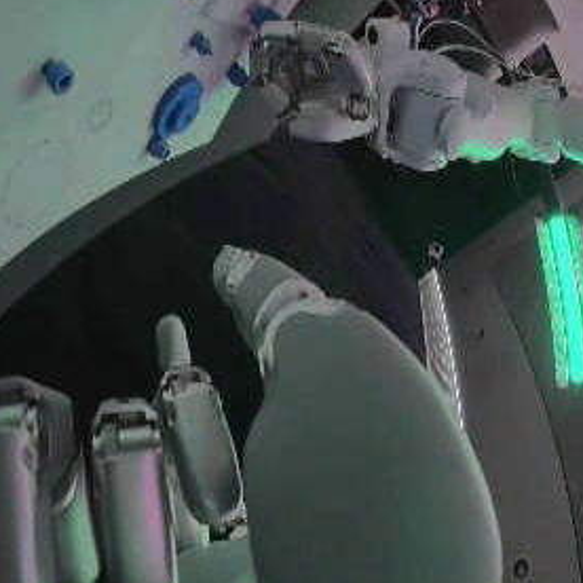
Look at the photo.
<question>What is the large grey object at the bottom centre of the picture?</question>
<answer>part of a robotic hand</answer>
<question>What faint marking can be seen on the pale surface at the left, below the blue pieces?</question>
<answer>faint circular outlines</answer>
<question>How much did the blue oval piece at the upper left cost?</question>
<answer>can't tell from the photo</answer>
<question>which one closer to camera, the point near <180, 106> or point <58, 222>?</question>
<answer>point <58, 222></answer>
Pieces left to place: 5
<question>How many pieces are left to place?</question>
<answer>There are 5 pieces left to place.</answer>
